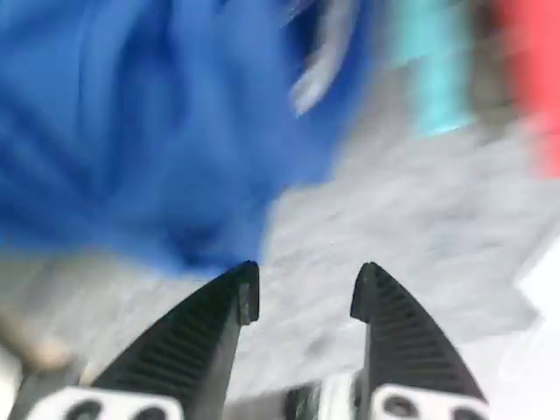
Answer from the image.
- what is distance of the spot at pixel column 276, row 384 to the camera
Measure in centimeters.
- About 21.8 cm.
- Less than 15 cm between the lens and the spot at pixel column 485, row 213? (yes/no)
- No.
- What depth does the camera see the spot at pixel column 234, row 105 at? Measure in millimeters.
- About 161 mm.
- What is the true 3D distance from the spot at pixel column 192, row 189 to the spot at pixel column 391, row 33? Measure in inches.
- About 4.3 in.
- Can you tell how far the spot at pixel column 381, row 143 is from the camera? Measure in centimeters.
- About 19.3 cm.
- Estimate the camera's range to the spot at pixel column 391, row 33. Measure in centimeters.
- About 17.4 cm.
